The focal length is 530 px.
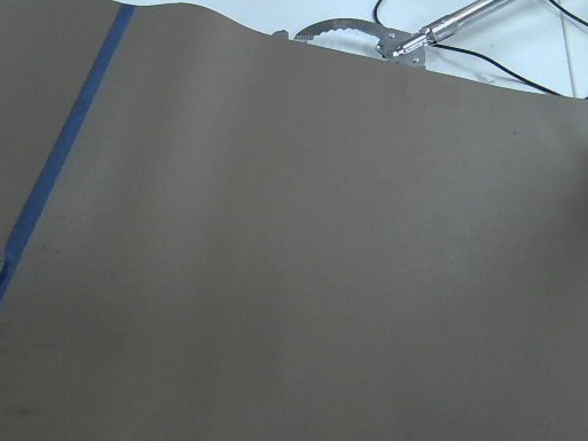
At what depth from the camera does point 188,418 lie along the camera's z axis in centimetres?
24.7

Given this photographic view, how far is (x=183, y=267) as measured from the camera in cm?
28.3

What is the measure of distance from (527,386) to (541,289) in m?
0.059

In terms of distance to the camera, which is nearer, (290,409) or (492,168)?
(290,409)

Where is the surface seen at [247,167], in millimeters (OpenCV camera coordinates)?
(-28, -32, 320)

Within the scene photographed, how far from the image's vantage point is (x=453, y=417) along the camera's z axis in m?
0.265

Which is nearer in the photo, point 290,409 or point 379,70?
point 290,409

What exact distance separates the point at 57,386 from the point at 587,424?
10.35 inches

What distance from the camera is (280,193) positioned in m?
0.315

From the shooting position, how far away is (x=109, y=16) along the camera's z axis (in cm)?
36.4

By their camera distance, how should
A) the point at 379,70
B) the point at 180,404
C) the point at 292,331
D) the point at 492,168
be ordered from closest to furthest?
the point at 180,404, the point at 292,331, the point at 492,168, the point at 379,70

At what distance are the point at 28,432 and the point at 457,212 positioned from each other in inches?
10.10

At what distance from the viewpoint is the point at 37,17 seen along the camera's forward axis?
354mm

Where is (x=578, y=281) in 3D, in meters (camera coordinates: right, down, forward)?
(0.167, 0.036, 0.315)

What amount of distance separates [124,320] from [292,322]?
85mm

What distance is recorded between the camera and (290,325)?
0.276 m

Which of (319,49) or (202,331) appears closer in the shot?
(202,331)

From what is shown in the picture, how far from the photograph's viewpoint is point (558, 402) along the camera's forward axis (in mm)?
277

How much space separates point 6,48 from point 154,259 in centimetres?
17.9

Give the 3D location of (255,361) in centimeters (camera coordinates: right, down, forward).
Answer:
(-1.9, 7.0, 26.4)

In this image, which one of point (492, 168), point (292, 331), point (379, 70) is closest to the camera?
point (292, 331)

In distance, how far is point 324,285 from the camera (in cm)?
29.0

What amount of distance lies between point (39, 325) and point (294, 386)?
12.8cm
